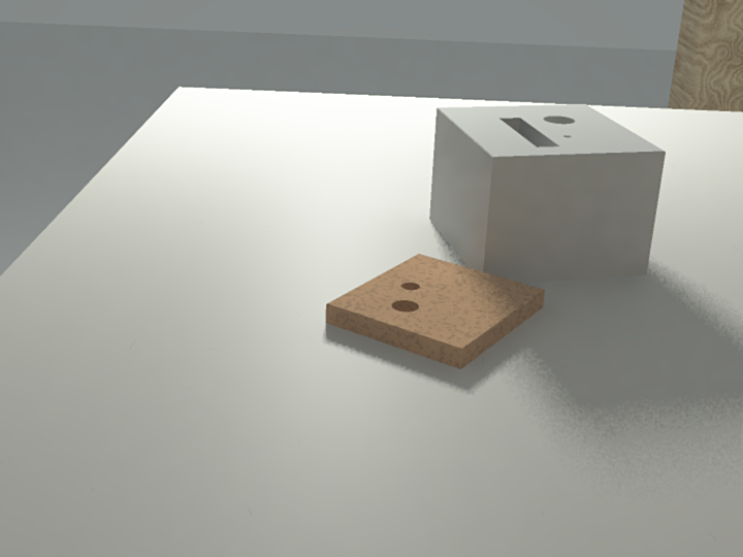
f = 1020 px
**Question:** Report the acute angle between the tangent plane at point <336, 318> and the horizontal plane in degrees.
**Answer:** 90 deg.

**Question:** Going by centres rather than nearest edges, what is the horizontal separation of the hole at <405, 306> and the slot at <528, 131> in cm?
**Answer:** 12.9 centimeters.

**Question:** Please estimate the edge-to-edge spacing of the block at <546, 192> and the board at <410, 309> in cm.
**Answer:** 0.6 centimeters.

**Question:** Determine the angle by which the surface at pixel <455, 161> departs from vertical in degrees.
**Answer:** 0 deg.

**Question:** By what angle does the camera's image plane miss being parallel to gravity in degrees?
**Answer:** 24 deg.

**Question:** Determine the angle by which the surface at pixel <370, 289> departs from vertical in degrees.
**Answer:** 90 deg.

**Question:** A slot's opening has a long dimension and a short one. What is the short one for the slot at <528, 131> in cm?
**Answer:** 1.4 centimeters.

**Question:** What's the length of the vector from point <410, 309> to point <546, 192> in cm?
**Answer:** 10.3 centimeters.

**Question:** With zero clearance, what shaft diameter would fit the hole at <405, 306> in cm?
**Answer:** 1.4 centimeters.

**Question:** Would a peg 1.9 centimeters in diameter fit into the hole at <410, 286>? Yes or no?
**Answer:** No.

